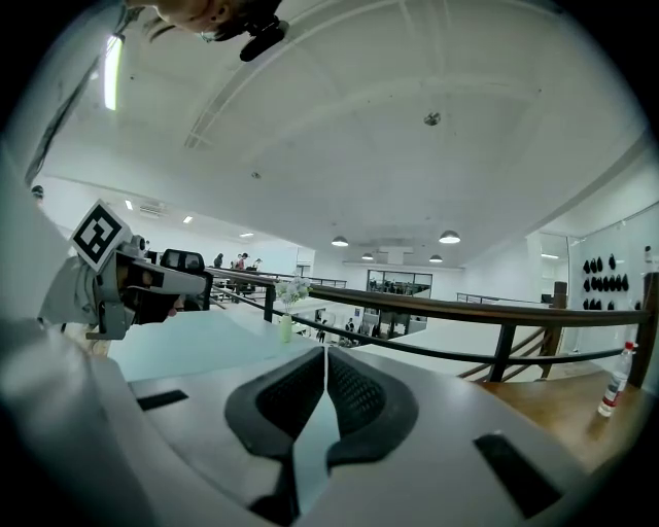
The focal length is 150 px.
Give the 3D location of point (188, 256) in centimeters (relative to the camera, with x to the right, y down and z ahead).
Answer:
(-116.4, -9.3, 103.2)

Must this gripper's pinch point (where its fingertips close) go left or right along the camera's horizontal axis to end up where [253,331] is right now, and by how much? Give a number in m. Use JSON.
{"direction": "left", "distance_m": 0.378}

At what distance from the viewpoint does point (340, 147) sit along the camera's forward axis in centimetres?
243.2

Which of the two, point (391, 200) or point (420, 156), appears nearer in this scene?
point (420, 156)

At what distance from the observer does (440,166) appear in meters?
2.346

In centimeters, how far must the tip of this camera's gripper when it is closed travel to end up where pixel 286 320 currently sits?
61.3

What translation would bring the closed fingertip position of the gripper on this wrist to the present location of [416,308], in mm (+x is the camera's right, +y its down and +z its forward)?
(381, 119, 493)

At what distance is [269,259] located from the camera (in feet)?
20.759

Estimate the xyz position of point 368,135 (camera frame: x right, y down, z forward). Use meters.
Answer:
(0.670, -2.265, 2.130)

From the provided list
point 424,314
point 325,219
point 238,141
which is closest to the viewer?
point 424,314

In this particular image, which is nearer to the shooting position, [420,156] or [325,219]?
[420,156]

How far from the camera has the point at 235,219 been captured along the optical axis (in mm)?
3608

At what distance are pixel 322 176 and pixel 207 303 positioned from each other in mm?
3262

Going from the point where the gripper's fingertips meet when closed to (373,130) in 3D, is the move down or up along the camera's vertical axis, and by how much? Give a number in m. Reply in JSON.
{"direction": "up", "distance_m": 2.337}

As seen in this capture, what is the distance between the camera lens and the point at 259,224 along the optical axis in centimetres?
415.9

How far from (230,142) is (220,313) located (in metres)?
2.973

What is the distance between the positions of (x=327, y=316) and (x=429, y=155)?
24.086 feet

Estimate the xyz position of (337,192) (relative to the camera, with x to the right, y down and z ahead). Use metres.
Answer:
(0.214, -1.907, 3.708)

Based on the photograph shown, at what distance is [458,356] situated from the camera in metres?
0.493

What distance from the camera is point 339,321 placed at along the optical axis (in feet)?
24.821

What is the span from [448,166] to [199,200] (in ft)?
17.147

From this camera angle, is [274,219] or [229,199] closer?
[229,199]

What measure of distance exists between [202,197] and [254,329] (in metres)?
3.548

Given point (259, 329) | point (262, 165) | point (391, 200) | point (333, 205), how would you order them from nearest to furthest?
point (259, 329) → point (262, 165) → point (391, 200) → point (333, 205)

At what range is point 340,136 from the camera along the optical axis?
2207 mm

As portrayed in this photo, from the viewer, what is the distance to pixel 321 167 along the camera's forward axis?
9.560ft

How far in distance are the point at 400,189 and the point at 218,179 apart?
403.4 cm
